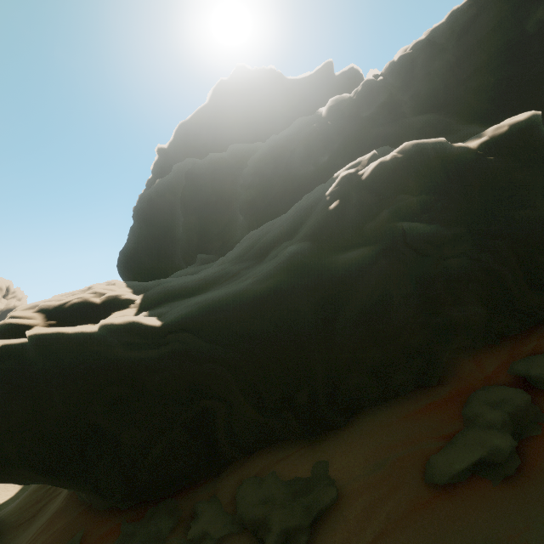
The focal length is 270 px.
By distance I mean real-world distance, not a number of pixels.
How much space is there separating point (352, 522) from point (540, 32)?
2631 cm

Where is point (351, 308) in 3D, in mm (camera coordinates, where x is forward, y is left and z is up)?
(9484, -2771, -1260)

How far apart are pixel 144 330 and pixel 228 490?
6.79 meters

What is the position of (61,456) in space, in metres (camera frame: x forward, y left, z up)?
(9.95, 7.69, -6.73)

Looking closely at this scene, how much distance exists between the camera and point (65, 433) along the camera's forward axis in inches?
388

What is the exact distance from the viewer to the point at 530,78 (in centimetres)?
1667

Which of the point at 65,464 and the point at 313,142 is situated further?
the point at 313,142

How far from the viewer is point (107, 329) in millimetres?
8672

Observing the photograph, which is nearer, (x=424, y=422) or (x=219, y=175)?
(x=424, y=422)

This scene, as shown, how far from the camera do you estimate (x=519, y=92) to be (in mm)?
16531

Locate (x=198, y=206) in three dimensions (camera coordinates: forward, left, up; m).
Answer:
(27.06, 7.32, 6.55)

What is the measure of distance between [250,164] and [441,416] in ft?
77.4

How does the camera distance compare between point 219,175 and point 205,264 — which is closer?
point 205,264

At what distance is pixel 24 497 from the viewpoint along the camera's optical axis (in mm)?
16875

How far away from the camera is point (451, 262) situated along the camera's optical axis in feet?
32.1

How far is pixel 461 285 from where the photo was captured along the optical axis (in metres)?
10.1

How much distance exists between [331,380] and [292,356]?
163cm

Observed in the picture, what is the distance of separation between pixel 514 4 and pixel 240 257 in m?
22.1

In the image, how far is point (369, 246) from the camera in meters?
10.3

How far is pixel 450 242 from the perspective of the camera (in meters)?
9.02

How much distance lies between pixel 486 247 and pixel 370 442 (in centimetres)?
757

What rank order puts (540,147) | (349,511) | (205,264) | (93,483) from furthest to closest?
(205,264), (93,483), (540,147), (349,511)

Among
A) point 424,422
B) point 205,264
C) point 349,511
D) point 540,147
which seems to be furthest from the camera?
point 205,264
